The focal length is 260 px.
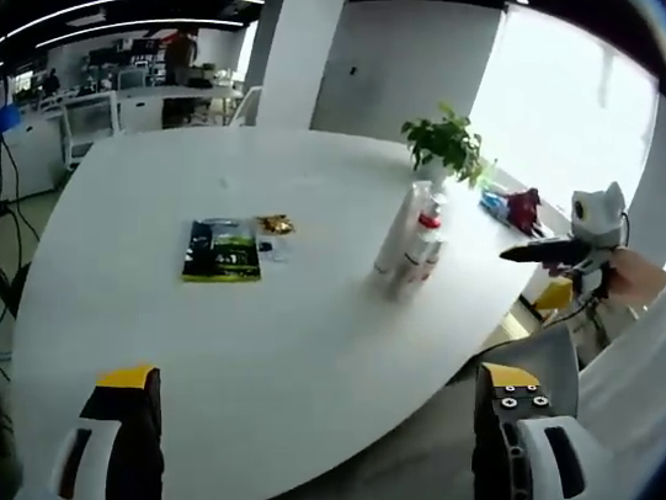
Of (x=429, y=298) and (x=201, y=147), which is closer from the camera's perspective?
(x=429, y=298)

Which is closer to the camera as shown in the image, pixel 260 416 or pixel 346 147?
pixel 260 416

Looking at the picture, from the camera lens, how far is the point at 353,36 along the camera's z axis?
8.892 feet

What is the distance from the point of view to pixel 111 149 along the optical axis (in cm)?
59.5

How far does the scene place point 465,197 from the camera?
3.566 ft

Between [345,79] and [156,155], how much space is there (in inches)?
128.78

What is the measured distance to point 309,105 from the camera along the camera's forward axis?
2850mm

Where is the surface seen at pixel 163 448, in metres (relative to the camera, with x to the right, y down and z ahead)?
(-0.159, 0.191, 0.153)

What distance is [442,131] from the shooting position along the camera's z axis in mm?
930

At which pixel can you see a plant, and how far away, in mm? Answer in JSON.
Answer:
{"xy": [445, 145], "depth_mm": 933}

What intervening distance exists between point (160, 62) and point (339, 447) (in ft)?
15.906

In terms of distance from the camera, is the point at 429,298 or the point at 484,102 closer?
the point at 429,298

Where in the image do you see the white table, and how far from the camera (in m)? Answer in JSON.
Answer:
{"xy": [288, 351], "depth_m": 0.293}

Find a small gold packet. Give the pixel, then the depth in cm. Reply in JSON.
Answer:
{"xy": [276, 223], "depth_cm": 49.1}

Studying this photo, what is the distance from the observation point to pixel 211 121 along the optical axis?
10.289 ft

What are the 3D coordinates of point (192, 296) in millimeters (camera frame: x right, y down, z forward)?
(-187, 62, 310)

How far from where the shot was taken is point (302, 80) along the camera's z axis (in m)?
2.558

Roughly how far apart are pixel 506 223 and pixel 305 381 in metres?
1.111

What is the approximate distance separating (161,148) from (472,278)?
0.967 meters

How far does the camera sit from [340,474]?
0.191 meters

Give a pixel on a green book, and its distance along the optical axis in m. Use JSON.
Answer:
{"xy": [223, 250], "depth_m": 0.390}
